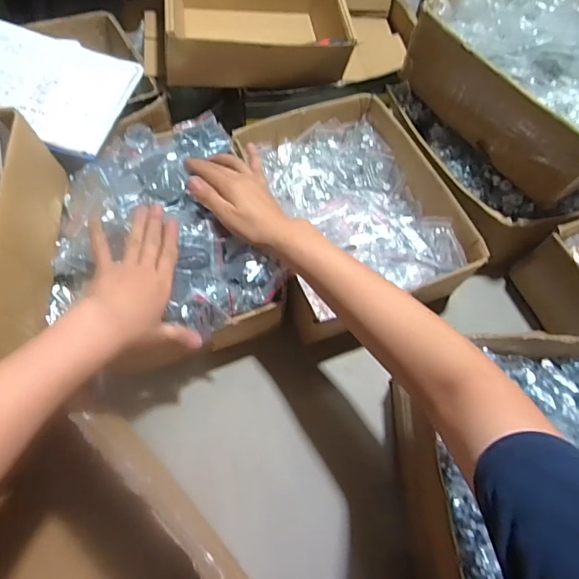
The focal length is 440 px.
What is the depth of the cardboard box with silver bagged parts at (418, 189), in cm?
65.2
